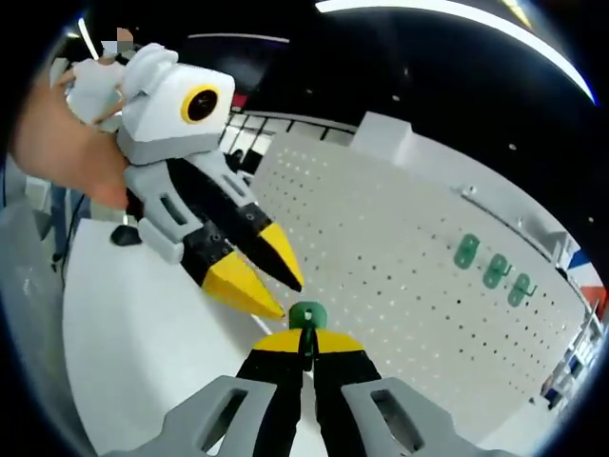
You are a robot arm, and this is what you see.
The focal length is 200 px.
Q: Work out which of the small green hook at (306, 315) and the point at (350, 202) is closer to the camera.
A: the small green hook at (306, 315)
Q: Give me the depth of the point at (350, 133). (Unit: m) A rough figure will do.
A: ~3.42 metres
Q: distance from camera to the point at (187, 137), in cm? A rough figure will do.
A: ~10 centimetres
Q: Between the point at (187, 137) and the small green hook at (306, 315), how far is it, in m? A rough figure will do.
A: ~0.14 metres
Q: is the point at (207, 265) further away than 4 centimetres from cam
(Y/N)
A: Y
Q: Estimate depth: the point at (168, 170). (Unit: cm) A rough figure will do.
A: ~11 centimetres
